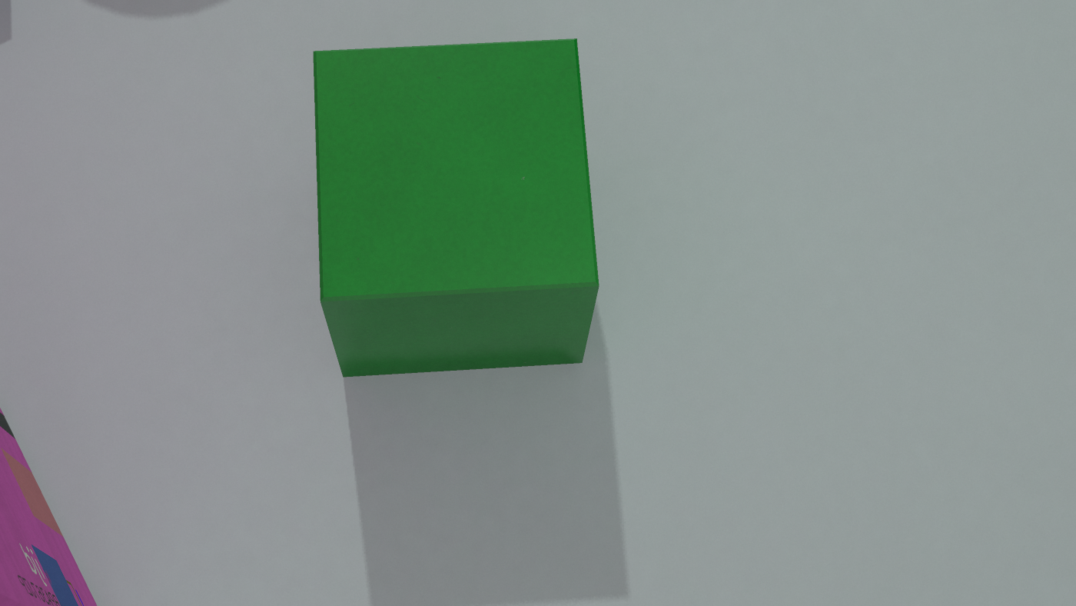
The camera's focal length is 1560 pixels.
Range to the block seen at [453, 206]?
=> 23 cm.
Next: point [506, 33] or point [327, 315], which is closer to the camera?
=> Point [327, 315].
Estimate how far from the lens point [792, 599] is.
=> 26 cm.
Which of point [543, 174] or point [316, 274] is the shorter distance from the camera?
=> Point [543, 174].
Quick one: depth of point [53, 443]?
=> 26 cm.
